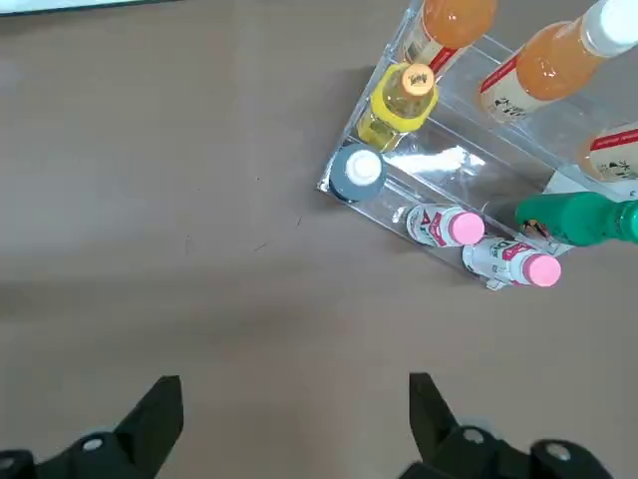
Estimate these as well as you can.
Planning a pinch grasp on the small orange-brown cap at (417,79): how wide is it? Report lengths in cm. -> 2.9
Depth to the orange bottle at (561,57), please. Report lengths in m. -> 0.306
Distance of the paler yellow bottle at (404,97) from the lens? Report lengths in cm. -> 35.0
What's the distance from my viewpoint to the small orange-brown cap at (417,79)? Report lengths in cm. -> 33.7
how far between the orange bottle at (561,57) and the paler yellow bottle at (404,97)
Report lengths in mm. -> 126
